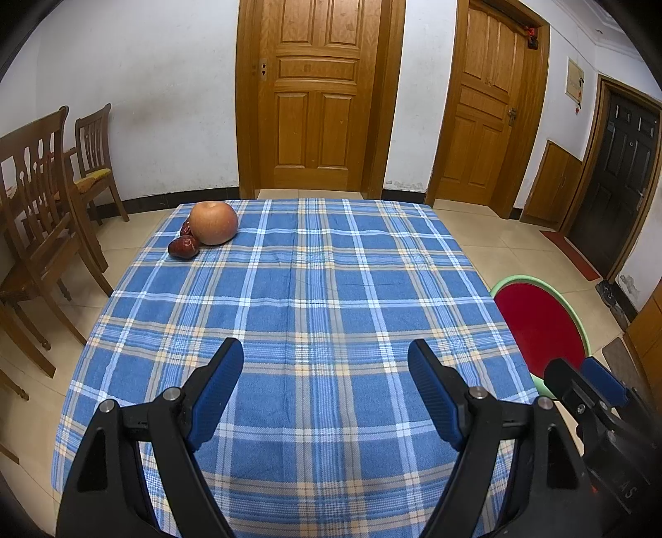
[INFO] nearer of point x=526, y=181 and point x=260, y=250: point x=260, y=250
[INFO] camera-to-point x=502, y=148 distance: 1.66 metres
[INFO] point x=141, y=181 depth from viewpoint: 1.38 metres
